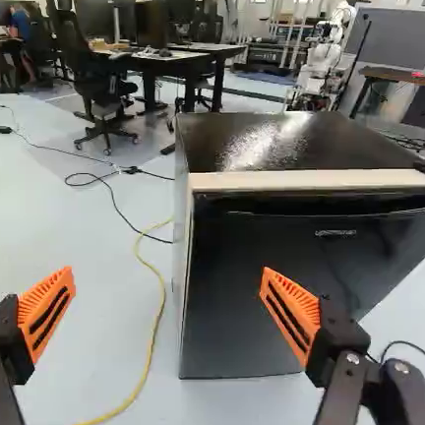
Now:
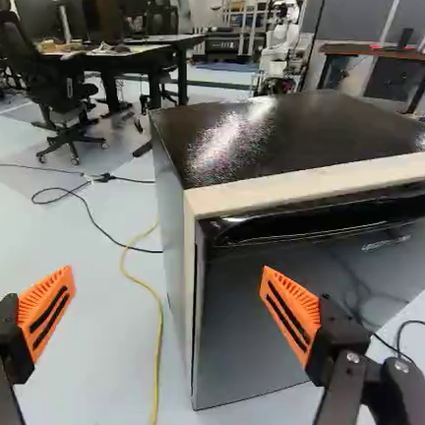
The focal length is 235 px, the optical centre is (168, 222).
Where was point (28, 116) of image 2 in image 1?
[71, 106]
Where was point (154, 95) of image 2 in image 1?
[190, 99]
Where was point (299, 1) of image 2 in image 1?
[344, 22]
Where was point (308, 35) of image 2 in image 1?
[350, 56]
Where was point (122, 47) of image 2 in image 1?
[165, 52]
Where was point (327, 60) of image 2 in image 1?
[366, 82]
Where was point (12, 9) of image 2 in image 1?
[72, 9]
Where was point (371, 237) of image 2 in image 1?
[322, 224]
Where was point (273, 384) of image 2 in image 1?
[252, 366]
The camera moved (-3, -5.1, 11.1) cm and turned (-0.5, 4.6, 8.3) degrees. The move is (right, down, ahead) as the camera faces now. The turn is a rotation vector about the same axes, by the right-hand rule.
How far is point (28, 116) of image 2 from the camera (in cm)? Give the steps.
Same point in image 1: (71, 106)
Lens distortion: small
With the camera's turn undone = (71, 106) rotated by (0.5, -4.6, -8.3) degrees = (31, 116)
Parallax in x = 31 - 28 = 3 px, too small to triangulate
Estimated depth ~ 327.9 cm
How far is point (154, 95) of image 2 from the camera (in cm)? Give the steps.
Same point in image 1: (190, 99)
Lens distortion: small
With the camera's turn undone = (190, 99) rotated by (0.5, -4.6, -8.3) degrees = (153, 96)
Parallax in x = 153 - 154 = -1 px, too small to triangulate
Estimated depth ~ 216.1 cm
